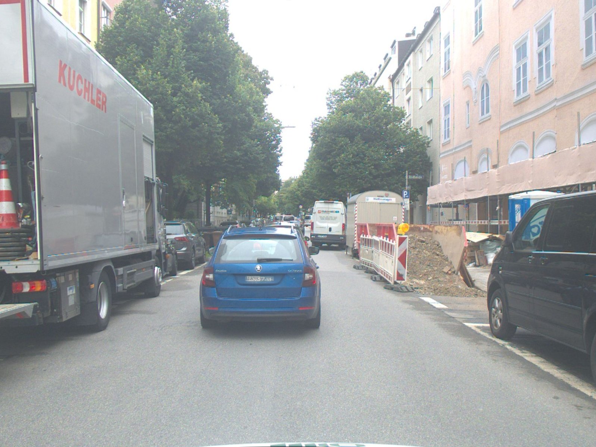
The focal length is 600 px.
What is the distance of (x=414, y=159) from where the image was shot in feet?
130

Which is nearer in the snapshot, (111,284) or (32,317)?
(32,317)

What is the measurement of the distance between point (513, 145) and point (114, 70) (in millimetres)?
17202

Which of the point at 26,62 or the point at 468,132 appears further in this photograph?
the point at 468,132

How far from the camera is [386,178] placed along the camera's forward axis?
39.4 meters

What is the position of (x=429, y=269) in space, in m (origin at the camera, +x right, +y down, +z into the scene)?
(3.43, 1.15, 15.72)

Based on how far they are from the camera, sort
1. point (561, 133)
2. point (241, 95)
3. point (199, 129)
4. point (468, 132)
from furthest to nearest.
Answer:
point (468, 132) > point (241, 95) > point (199, 129) > point (561, 133)

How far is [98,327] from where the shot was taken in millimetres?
8439

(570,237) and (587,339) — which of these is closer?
(587,339)

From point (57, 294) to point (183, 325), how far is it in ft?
7.32

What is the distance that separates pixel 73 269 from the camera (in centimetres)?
826

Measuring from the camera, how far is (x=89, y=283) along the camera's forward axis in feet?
26.6

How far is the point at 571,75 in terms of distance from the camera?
1800 centimetres

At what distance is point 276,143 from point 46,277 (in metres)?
30.9

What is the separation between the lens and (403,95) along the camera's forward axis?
52244 millimetres

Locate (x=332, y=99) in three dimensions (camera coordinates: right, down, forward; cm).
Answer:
(245, -842, 4286)

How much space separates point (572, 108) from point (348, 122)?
22584mm

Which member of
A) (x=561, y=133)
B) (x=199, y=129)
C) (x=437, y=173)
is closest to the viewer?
(x=561, y=133)

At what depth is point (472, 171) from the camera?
2778 cm

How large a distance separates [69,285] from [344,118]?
109 feet

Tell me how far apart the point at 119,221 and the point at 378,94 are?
34.8 metres

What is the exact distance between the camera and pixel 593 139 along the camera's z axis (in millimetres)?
16661

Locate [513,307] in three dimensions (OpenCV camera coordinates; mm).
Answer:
(2874, 1065, 8103)
